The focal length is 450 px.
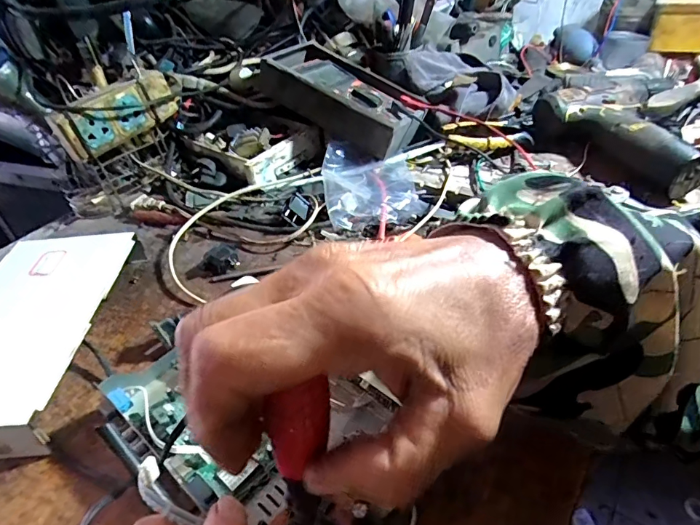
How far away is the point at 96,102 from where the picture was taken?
1.595 feet

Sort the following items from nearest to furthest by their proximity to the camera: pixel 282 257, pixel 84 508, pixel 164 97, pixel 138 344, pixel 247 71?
pixel 84 508
pixel 138 344
pixel 282 257
pixel 164 97
pixel 247 71

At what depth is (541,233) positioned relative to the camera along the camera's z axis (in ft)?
0.598

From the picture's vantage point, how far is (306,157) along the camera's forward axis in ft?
2.064

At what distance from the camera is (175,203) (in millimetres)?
554

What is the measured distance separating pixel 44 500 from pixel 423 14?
0.797 meters

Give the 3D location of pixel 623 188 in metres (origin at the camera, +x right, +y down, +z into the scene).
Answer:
(0.282, -0.076, 0.463)

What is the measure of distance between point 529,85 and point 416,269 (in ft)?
2.196

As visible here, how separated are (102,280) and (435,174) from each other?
37.9cm

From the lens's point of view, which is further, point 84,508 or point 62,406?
point 62,406

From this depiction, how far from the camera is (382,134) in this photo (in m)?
0.542

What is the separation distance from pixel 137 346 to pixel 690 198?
1.846ft

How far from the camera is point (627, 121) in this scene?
1.617 ft

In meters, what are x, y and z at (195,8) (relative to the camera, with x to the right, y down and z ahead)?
(-0.288, -0.473, 0.836)

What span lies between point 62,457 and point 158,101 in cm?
40.2

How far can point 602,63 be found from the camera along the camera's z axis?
830 millimetres

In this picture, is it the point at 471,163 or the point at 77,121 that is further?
the point at 471,163

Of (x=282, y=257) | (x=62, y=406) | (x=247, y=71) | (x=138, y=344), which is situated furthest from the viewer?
(x=247, y=71)

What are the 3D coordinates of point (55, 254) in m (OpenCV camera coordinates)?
(-0.295, -0.008, 0.450)

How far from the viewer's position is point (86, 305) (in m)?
0.391

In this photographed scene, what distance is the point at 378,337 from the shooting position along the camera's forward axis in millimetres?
129

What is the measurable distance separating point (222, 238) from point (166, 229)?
78 mm

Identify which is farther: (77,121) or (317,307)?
(77,121)
